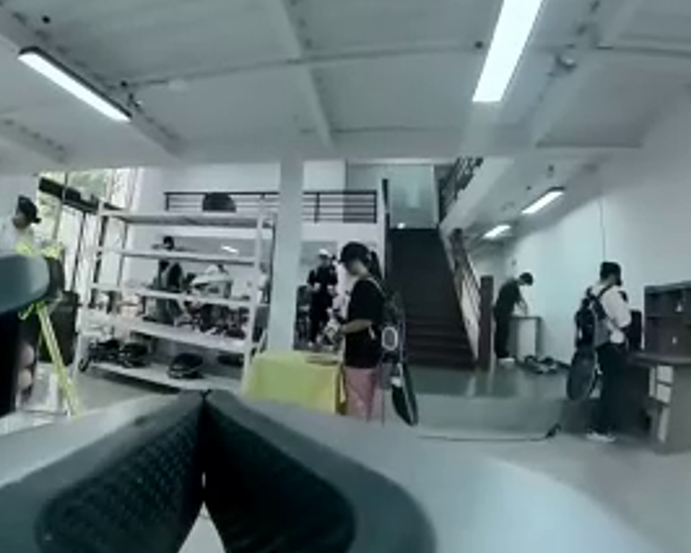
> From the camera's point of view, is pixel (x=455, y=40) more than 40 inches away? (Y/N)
Y.
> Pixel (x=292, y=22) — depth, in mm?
2104 millimeters.
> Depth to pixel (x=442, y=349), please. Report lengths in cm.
656.8 centimeters.
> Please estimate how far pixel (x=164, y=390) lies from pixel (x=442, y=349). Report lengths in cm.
435.9 centimeters.
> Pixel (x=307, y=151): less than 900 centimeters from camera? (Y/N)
Y.
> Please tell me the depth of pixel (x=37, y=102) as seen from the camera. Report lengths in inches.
110.1 inches.
